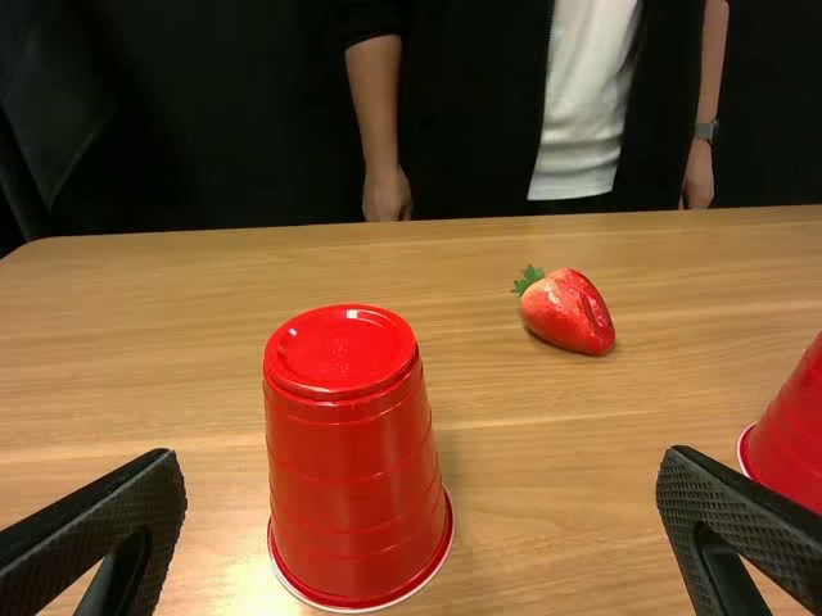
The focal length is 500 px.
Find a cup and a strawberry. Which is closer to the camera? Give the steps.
Cup: pixel (361, 525), depth ≈ 20.0 cm
Strawberry: pixel (563, 308), depth ≈ 37.0 cm
Comparison: 20.0 < 37.0
Answer: cup
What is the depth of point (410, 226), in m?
0.605
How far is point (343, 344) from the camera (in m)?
0.200
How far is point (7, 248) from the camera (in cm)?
70.8
